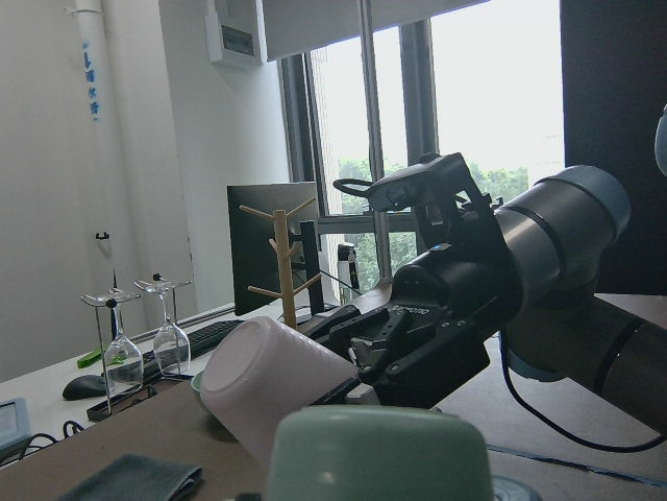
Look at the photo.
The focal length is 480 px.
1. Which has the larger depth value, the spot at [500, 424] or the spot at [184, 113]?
It would be the spot at [184, 113].
